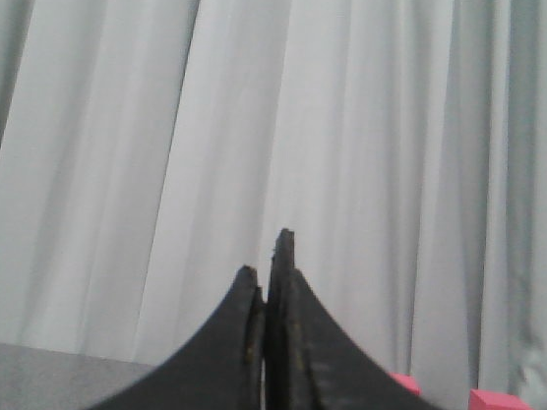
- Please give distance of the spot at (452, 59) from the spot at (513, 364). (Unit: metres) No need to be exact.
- about 0.50 m
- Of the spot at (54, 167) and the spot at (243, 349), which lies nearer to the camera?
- the spot at (243, 349)
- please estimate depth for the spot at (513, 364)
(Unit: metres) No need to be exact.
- about 0.79 m
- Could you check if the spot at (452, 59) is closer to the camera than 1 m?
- yes
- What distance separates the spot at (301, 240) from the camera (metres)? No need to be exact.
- about 0.79 m
